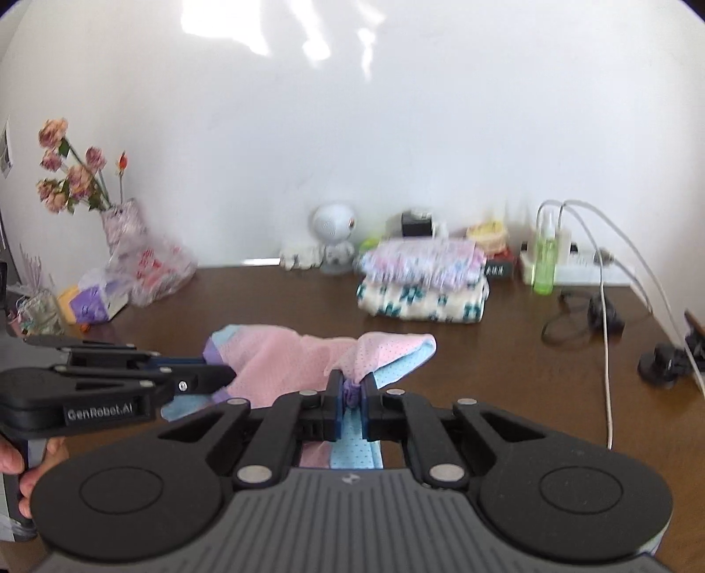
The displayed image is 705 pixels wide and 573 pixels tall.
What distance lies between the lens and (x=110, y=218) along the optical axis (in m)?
0.749

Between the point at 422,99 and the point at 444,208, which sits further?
the point at 444,208

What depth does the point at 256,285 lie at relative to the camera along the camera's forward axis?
0.648m

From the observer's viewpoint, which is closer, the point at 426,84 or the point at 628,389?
the point at 628,389

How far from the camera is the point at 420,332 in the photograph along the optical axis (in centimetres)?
42.4

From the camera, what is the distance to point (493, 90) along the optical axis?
0.453 meters

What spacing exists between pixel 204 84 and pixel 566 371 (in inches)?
34.53

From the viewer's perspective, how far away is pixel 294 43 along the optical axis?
0.508 metres

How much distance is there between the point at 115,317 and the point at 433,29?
2.956ft

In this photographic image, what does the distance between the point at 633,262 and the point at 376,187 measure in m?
0.557

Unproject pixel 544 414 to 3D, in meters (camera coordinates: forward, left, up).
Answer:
(0.266, -0.186, -0.113)

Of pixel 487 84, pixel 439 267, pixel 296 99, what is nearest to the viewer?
pixel 439 267

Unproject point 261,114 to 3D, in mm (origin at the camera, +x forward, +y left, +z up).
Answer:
(604, 195, 390)

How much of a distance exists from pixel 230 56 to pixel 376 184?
0.453m

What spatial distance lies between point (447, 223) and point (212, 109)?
587 mm

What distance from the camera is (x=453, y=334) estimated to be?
40.6 cm

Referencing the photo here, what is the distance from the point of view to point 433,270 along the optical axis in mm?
397

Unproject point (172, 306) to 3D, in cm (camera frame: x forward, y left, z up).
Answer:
(62.6, 38.3, -2.0)

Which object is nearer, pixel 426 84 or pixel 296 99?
pixel 426 84

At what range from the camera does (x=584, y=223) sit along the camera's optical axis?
19.66 inches

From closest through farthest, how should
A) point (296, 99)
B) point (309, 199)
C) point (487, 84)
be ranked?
point (487, 84) < point (296, 99) < point (309, 199)

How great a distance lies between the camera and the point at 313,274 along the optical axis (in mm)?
653

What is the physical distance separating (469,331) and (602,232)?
15.01 inches
